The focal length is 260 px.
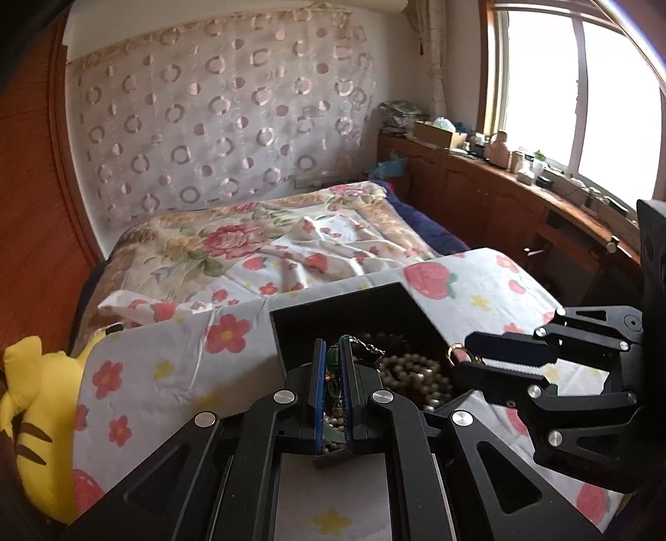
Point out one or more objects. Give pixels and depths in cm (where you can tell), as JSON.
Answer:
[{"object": "bead strings", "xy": [416, 370]}, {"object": "yellow plush toy", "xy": [38, 408]}, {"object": "bed", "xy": [249, 242], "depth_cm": 91.8}, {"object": "green pendant", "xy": [333, 358], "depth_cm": 12.0}]

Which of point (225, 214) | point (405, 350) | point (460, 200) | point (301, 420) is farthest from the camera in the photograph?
point (460, 200)

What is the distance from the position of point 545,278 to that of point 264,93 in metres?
2.201

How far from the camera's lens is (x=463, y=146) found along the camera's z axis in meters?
1.412

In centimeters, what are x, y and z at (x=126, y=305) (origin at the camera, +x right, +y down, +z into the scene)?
(-56.1, 6.2, 53.0)

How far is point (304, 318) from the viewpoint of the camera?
0.220m

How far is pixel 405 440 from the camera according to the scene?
59 mm

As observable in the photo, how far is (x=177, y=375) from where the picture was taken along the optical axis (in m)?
0.215

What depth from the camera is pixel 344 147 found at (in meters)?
1.854

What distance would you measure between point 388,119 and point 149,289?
205.4 centimetres

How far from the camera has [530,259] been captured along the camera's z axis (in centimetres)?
80.6

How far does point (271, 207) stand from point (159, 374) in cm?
104.9

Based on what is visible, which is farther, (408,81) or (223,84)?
(408,81)

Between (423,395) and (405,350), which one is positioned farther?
(405,350)

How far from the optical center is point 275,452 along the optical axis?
0.193ft

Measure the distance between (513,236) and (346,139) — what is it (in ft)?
4.694

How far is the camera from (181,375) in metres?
0.216

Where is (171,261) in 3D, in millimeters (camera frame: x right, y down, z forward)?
(-598, -80, 813)
